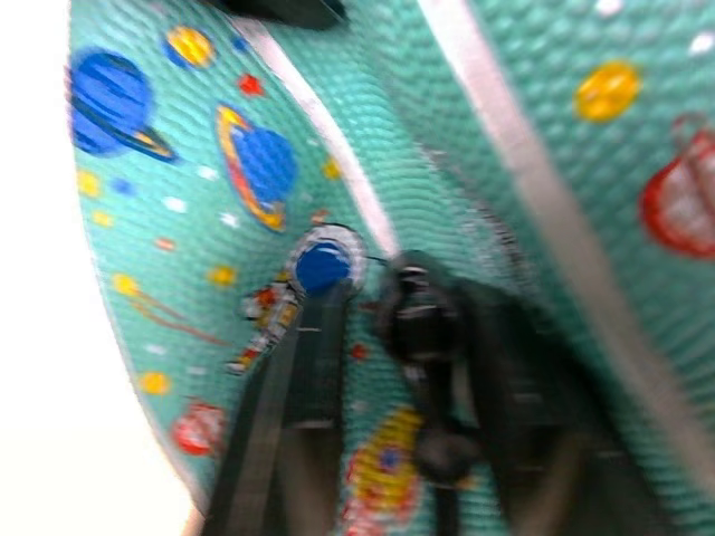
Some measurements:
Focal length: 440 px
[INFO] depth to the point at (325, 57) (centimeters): 8.9
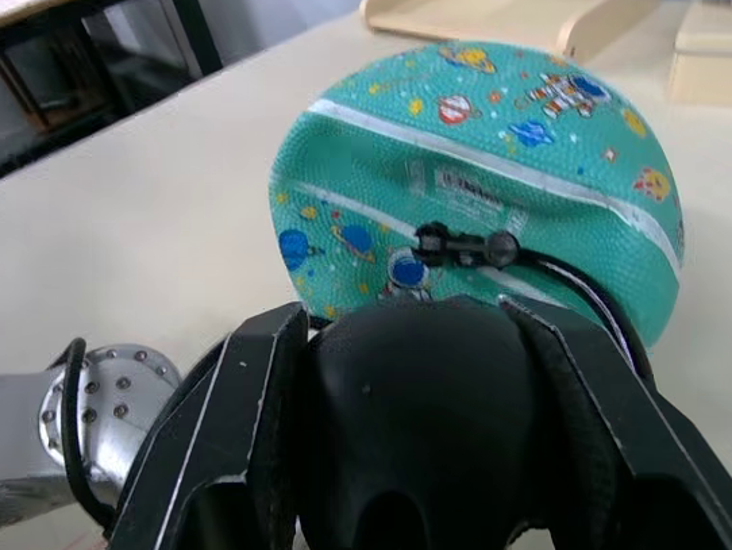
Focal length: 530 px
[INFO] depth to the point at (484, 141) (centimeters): 18.5
